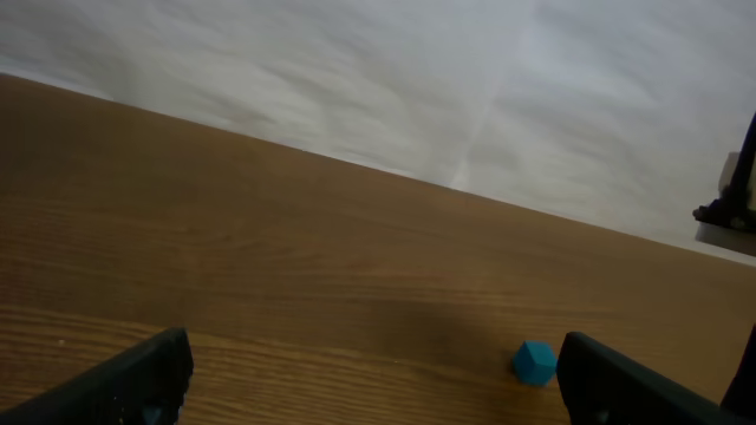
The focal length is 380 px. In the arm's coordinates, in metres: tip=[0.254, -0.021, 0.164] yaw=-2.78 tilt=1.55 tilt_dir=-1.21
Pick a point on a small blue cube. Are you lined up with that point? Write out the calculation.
Small blue cube: pixel (534, 358)
Going straight down, the gripper lands: below the picture
Offset right in the picture ≈ 0.186 m
Offset up in the picture ≈ 0.177 m
Picture right, in the arm's axes = (cos(yaw), sin(yaw)) = (cos(-2.78), sin(-2.78)) = (-0.935, -0.354)
Picture up, in the arm's axes = (-sin(yaw), cos(yaw)) = (0.354, -0.935)
Move = offset right · picture right + offset up · picture up = 0.186 · (-0.935, -0.354) + 0.177 · (0.354, -0.935) = (-0.111, -0.231) m
Target = tip + move = (0.254, -0.021) + (-0.111, -0.231) = (0.143, -0.252) m
Distance to move = √((-0.111)² + (-0.231)²) = 0.256 m
Lined up (within 0.02 m)? 0.256 ≥ 0.02, so no
